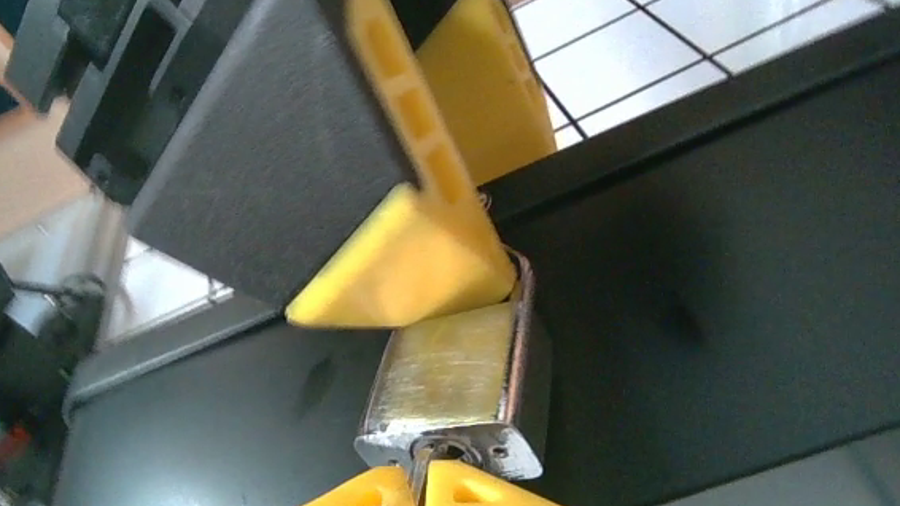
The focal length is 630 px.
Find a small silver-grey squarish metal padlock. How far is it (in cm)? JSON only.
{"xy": [457, 366], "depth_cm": 10.5}
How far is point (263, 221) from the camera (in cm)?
10.4
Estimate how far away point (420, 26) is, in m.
0.170
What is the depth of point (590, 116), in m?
0.441
